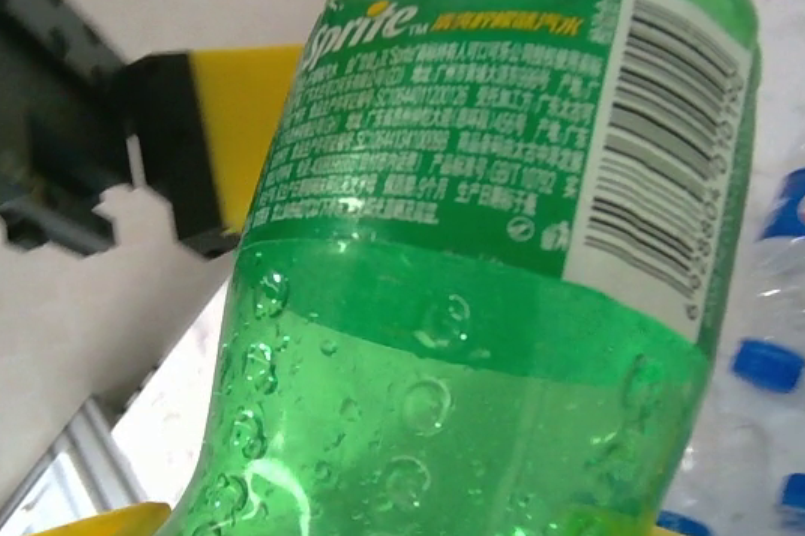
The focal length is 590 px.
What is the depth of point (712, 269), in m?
0.07
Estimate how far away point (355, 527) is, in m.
0.06
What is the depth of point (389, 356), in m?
0.07
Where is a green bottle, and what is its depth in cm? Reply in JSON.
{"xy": [476, 320], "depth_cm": 6.3}
